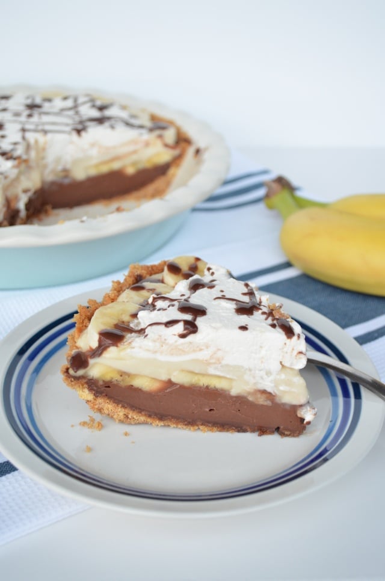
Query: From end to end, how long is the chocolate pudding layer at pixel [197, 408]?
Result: At its longest, the chocolate pudding layer at pixel [197, 408] measures roughly 11.3 cm.
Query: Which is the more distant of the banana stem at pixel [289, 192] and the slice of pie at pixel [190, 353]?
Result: Comparing how far the banana stem at pixel [289, 192] and the slice of pie at pixel [190, 353] are from the camera, the farther is the banana stem.
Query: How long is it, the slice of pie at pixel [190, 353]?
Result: Taking its longest dimension, the slice of pie at pixel [190, 353] measures about 10.9 cm.
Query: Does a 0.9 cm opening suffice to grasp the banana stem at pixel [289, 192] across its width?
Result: Nope.
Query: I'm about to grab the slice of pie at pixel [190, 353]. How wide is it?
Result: A gripper closing on the slice of pie at pixel [190, 353] needs an opening of about 7.7 cm.
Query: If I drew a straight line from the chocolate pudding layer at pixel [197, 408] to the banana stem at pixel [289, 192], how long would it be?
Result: The distance separating the chocolate pudding layer at pixel [197, 408] and the banana stem at pixel [289, 192] is roughly 26.8 cm.
